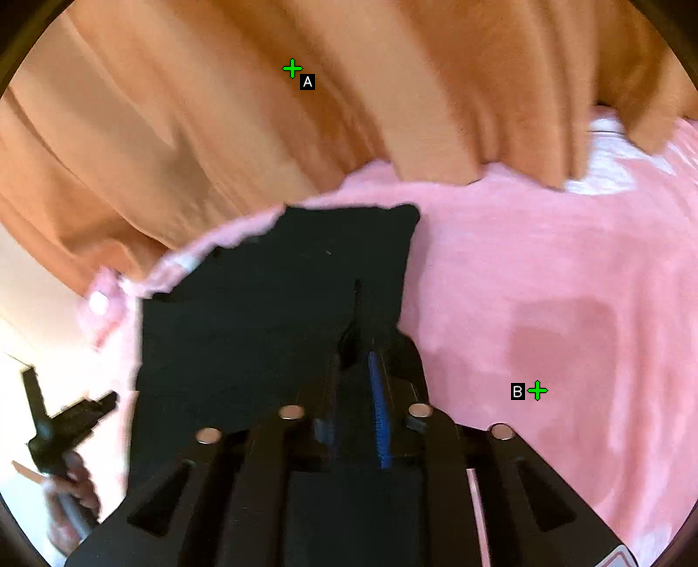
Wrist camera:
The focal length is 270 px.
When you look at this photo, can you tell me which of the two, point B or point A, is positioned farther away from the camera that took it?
point A

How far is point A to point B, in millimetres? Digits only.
363

